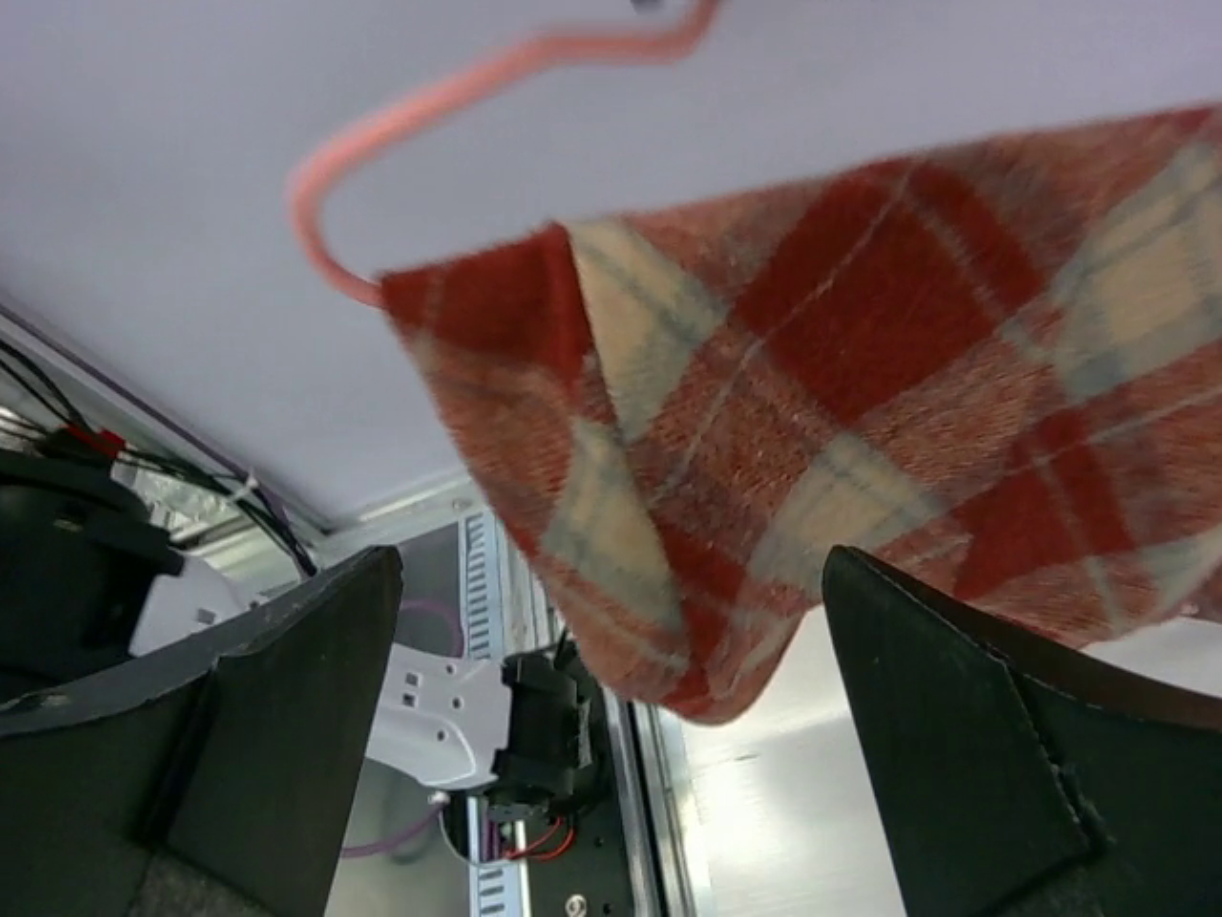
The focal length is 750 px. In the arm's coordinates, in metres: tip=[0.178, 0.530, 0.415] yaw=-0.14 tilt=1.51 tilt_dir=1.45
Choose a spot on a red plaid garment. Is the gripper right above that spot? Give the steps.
Red plaid garment: at (787, 377)
Where the gripper would land: (660, 630)
Offset right in the picture ≈ 0.040 m
Offset up in the picture ≈ 0.038 m
Picture right, in the arm's axes = (cos(yaw), sin(yaw)) = (cos(-0.14), sin(-0.14)) = (0.990, -0.140)
Picture up, in the arm's axes = (-sin(yaw), cos(yaw)) = (0.140, 0.990)
Move = offset right * picture right + offset up * picture up = 0.040 * (0.990, -0.140) + 0.038 * (0.140, 0.990) = (0.045, 0.032) m
New position = tip + move = (0.178, 0.530) + (0.045, 0.032) = (0.223, 0.562) m
Length of the move = sqrt(0.045^2 + 0.032^2) = 0.055 m
Lined up (within 0.02 m)? 0.055 >= 0.02, so no
